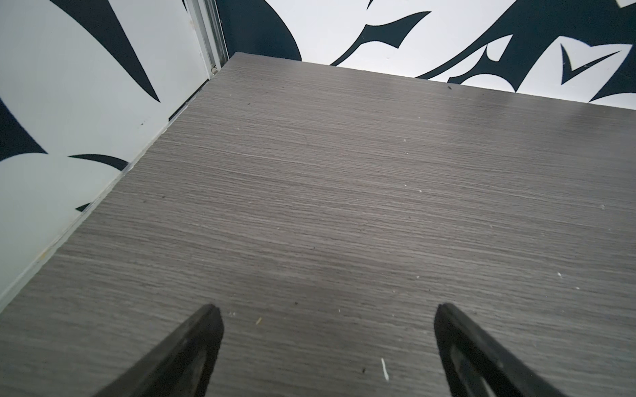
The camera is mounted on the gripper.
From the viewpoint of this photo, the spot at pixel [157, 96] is 331 mm away.
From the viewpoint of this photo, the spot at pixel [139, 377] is 67 mm away.
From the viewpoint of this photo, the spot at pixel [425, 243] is 193 mm away.
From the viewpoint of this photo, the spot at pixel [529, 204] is 221 mm away.
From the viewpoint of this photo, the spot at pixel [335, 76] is 366 mm away.
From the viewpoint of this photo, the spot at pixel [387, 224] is 203 mm away.
